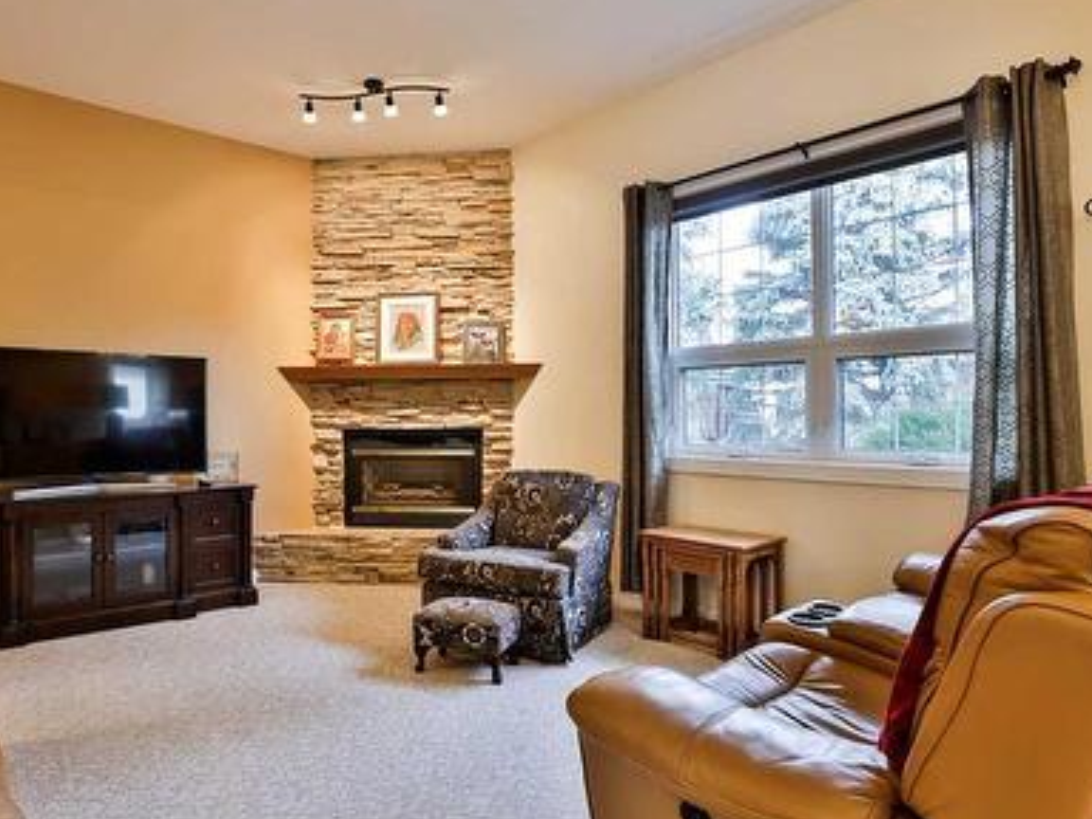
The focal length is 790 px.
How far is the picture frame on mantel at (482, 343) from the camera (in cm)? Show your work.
Endpoints: (482, 318), (482, 363)
Actual size ≈ 30.3 cm
Size in the image = 363 − 318 = 45 px
Distance from the camera = focal length × actual size / size in the image = 790 × 30.3 / 45 = 531.9 cm
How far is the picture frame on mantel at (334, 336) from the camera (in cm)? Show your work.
Endpoints: (334, 314), (334, 363)
Actual size ≈ 34.2 cm
Size in the image = 363 − 314 = 49 px
Distance from the camera = focal length × actual size / size in the image = 790 × 34.2 / 49 = 551.4 cm
